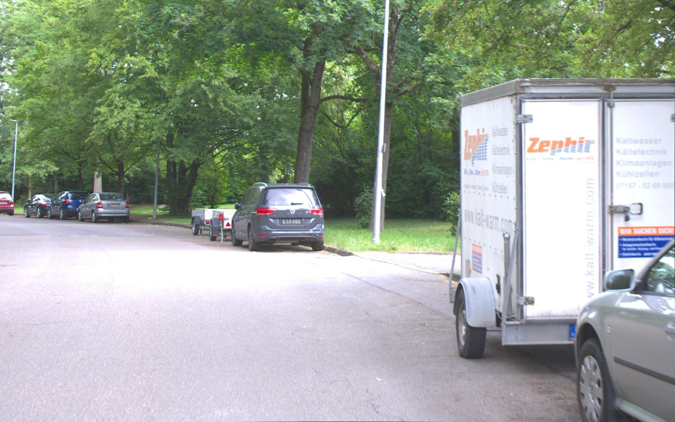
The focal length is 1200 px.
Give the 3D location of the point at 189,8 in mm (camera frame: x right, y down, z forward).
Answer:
(-4364, -5876, 36024)

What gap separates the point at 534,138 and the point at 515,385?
6.28 ft

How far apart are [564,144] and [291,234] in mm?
18958

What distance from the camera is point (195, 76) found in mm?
46365

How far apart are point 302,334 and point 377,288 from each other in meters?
5.18

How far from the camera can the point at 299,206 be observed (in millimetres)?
28116

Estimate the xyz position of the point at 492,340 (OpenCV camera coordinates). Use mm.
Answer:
(1329, 1123, 10184)

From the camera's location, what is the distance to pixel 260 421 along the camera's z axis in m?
7.75

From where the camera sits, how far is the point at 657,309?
6.45 meters

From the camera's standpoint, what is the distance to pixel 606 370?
725cm

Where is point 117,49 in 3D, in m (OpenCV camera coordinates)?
(-9.94, -7.15, 55.09)

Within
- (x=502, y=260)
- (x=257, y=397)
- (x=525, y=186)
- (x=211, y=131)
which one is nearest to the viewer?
(x=257, y=397)

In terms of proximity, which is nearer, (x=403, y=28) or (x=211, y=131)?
(x=403, y=28)

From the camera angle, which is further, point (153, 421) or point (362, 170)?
point (362, 170)

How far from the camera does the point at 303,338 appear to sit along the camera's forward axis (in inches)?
464

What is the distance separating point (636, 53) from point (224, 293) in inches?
294

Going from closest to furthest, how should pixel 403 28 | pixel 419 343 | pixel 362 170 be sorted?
pixel 419 343, pixel 403 28, pixel 362 170

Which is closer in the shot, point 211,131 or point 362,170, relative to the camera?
point 211,131

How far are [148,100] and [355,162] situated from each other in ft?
39.4

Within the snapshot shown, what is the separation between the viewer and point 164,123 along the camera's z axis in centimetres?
5362

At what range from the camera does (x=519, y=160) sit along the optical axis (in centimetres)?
978

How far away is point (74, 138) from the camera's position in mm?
63821

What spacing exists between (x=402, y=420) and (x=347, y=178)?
178 feet
